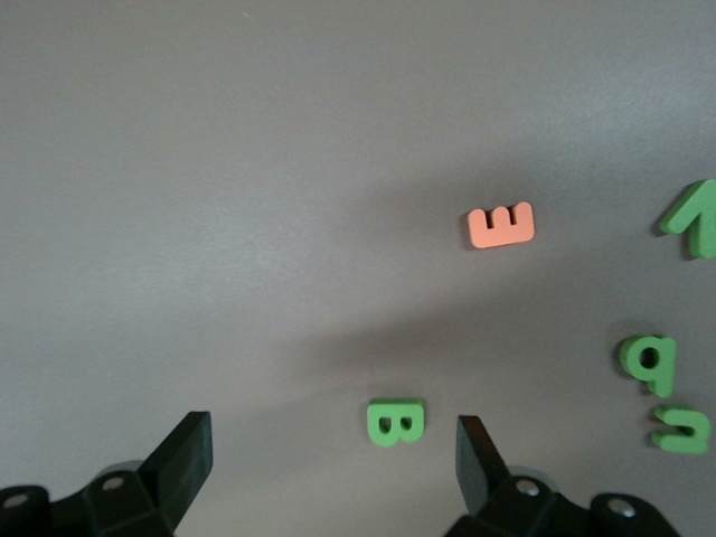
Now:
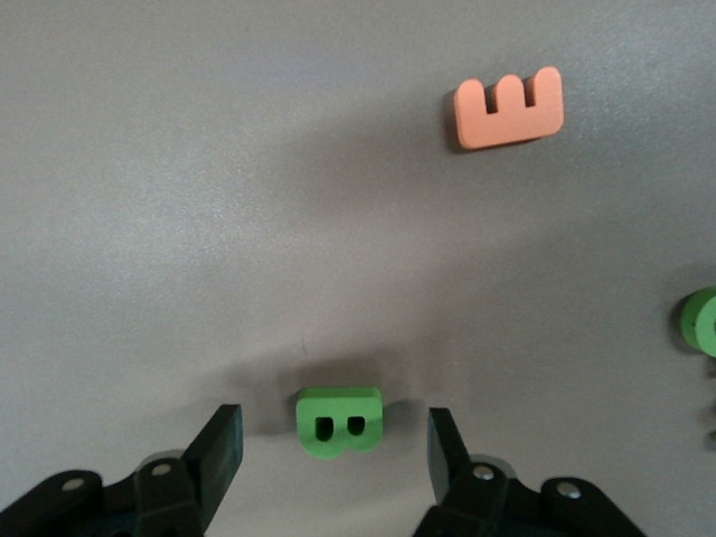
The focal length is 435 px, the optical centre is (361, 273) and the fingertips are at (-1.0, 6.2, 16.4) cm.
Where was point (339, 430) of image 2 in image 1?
[395, 426]
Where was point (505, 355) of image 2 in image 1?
[505, 378]
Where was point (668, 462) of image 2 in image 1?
[620, 455]
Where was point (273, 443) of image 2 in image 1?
[350, 435]
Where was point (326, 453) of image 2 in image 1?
[386, 442]
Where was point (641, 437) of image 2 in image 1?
[600, 437]
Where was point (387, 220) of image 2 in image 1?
[427, 290]
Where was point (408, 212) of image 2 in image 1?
[440, 285]
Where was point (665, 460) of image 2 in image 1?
[618, 454]
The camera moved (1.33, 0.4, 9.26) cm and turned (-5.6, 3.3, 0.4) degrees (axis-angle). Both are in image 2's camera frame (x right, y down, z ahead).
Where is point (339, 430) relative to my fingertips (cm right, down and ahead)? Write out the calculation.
Same point in image 1: (395, 426)
Lens distortion: small
Without the rotation = (395, 426) rotated by (5.6, -3.3, -0.4) degrees = (370, 379)
Parallax in y = 379 - 430 = -51 px
Pixels from centre = 379 - 273 = 106 px
Depth = (focal length * move down - pixels from centre * move ahead) / parallax = (435 * 0.4 - 106 * 9.26) / (-51) = (174 - 981.56) / (-51) = -807.56 / (-51) = 15.8 cm
Right of the camera = (x - centre x) * depth / focal length = (339 - 361) * 15.8 / 435 = -0.8 cm
Down from the camera = (y - centre y) * depth / focal length = (430 - 273) * 15.8 / 435 = 5.7 cm
From the fingertips = (right, down, depth) - fingertips = (-0.8, 5.7, 15.8) - (-1.0, 6.2, 16.4) = (0.2, -0.5, -0.6) cm
Between the fingers? yes
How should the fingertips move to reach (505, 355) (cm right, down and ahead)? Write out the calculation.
Same point in image 1: (505, 378)
Lens distortion: small
Without the rotation = (505, 378) rotated by (5.6, -3.3, -0.4) degrees = (476, 332)
Parallax in x = 476 - 505 = -29 px
Pixels from centre = 476 - 361 = 115 px
Depth = (focal length * move right - pixels from centre * move ahead) / parallax = (435 * 1.33 - 115 * 9.26) / (-29) = (578.55 - 1064.9) / (-29) = -486.35 / (-29) = 16.8 cm
Right of the camera = (x - centre x) * depth / focal length = (505 - 361) * 16.8 / 435 = 5.6 cm
Down from the camera = (y - centre y) * depth / focal length = (355 - 273) * 16.8 / 435 = 3.2 cm
From the fingertips = (right, down, depth) - fingertips = (5.6, 3.2, 16.8) - (-1.0, 6.2, 16.4) = (6.6, -3.0, 0.4) cm
Between the fingers? no
